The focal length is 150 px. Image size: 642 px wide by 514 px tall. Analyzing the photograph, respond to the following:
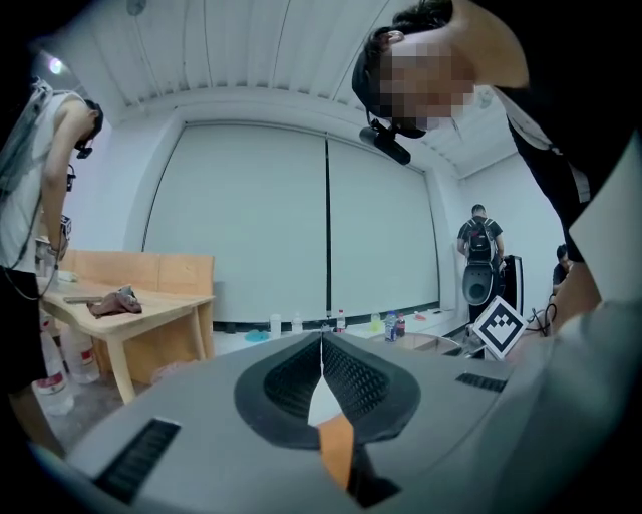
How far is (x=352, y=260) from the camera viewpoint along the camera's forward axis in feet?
4.735

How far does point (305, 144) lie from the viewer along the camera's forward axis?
147.0 cm

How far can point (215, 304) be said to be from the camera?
1055 millimetres

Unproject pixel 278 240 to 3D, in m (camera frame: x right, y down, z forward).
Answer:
(-0.341, -0.170, 1.267)

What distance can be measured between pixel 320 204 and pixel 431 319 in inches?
68.19

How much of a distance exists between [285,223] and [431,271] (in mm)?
2003

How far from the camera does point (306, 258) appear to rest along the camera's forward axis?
1320 millimetres

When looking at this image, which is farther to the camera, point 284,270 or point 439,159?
point 439,159

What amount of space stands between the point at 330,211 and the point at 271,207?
564 mm

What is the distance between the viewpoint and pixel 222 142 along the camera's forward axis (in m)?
1.197

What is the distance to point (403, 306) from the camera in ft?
5.176

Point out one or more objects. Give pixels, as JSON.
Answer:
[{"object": "wooden table", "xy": [138, 322]}]

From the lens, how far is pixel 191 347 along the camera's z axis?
72.6 cm

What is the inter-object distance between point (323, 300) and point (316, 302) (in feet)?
0.219

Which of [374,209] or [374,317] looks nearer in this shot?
[374,317]

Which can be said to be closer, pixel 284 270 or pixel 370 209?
pixel 284 270

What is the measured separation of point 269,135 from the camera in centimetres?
135.8

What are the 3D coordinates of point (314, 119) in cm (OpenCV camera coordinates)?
(-4.2, -163.0, 138.2)
